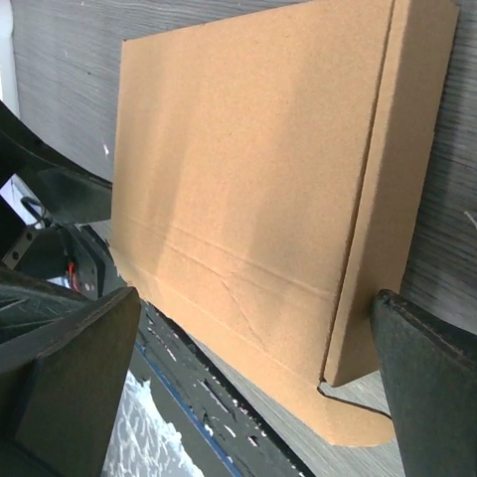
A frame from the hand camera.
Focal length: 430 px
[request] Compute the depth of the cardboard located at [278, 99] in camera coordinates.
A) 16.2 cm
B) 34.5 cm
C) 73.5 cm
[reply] A
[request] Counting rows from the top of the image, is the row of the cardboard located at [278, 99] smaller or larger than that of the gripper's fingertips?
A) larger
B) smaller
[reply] B
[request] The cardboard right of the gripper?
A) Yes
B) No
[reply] A
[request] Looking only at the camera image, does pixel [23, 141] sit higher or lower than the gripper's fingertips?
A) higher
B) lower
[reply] A
